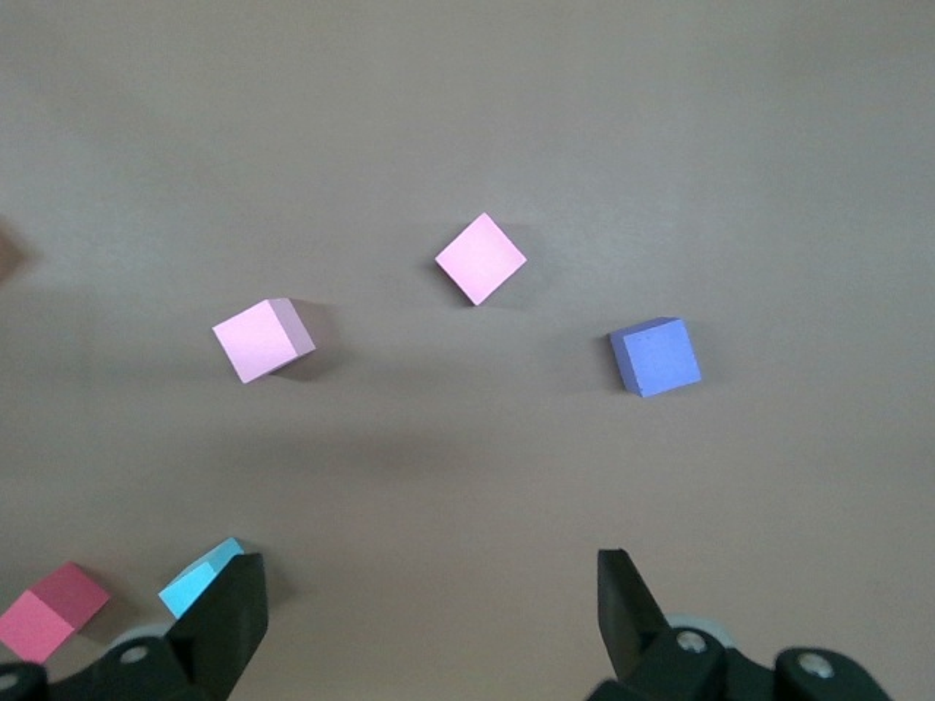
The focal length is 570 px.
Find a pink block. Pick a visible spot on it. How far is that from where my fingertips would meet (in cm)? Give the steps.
Where the fingertips would meet: pixel (433, 558), depth ~ 16.4 cm
Pink block: pixel (482, 259), depth ~ 51.5 cm
Forward = object depth - fingertip depth = 51.5 - 16.4 = 35.1 cm
Right of the fingertips ~ 2.1 cm
Down from the fingertips ~ -14.5 cm
Total distance = sqrt(forward**2 + right**2 + down**2) = sqrt(35.1**2 + 2.1**2 + (-14.5)**2) = 38.0 cm
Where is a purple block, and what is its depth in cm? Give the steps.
Pixel: (653, 351)
Edges: (620, 367), (691, 345)
Apparent span = sqrt((691 - 620)**2 + (367 - 345)**2) = 74 px
True span ~ 6.8 cm
Depth = focal length * true span / apparent span = 570 * 6.8 / 74 = 52.4 cm
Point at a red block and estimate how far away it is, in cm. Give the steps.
Pixel: (56, 606)
Edges: (27, 590), (71, 634)
Apparent span = sqrt((71 - 27)**2 + (634 - 590)**2) = 62 px
True span ~ 6.1 cm
Depth = focal length * true span / apparent span = 570 * 6.1 / 62 = 56.1 cm
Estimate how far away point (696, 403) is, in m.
0.583
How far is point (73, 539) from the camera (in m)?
0.609
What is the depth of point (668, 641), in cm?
10.6
